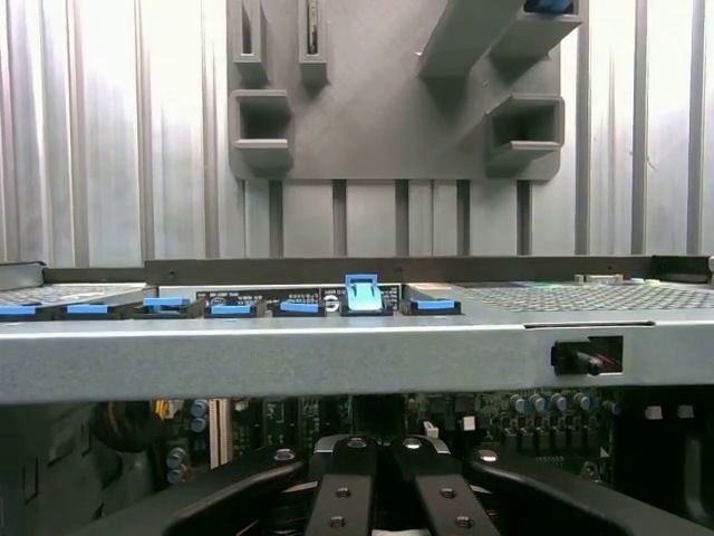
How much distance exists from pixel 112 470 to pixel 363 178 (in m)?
0.207

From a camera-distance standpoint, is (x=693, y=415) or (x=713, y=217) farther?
(x=713, y=217)

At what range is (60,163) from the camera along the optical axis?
0.862ft

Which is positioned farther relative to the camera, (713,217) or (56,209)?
(713,217)

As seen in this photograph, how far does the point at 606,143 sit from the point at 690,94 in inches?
2.64

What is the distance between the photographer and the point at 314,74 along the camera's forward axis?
25.4cm

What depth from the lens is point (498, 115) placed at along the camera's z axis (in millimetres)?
259

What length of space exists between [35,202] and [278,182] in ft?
0.482

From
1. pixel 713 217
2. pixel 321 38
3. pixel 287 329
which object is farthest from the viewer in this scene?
pixel 713 217

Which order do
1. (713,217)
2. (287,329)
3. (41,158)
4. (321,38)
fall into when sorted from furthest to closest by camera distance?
(713,217) > (41,158) > (321,38) > (287,329)

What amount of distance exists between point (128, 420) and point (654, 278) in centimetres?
30.5

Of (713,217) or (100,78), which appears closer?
(100,78)

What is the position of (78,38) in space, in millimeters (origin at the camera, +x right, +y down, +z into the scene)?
(-167, -141, 261)

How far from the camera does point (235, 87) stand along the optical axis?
0.863 feet

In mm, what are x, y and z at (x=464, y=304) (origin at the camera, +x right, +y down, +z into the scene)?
(39, 11, 159)

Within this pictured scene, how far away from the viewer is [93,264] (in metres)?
0.266

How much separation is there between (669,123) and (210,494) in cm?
34.5

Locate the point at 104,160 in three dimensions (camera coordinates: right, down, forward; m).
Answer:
(-0.153, -0.069, 0.265)

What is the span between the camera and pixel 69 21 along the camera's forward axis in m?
0.260

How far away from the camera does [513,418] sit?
0.268 meters

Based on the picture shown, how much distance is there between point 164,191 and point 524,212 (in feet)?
0.748

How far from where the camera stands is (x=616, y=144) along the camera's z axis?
0.287 meters

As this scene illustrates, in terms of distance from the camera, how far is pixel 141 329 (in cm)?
10.7
